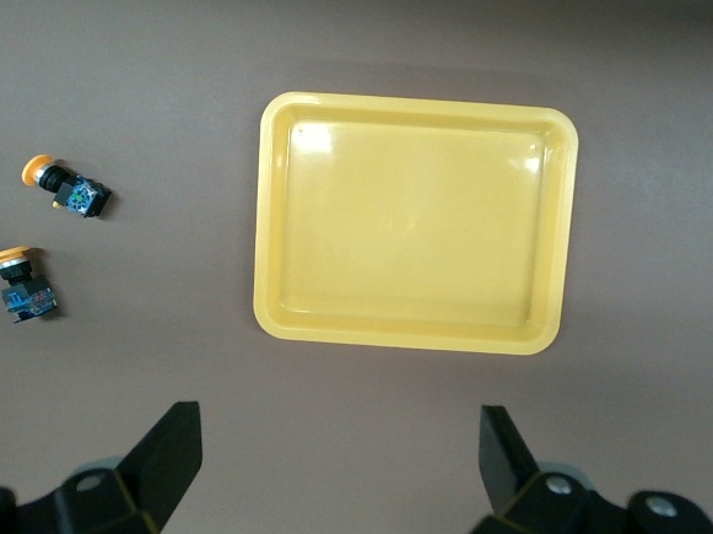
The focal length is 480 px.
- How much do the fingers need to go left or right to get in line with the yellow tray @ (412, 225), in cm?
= 5.5 to the right
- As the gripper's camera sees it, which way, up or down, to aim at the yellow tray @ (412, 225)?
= up
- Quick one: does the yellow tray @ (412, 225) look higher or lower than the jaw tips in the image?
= higher
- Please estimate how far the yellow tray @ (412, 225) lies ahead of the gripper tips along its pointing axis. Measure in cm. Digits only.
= 37.6
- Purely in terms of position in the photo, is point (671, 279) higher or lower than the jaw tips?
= higher
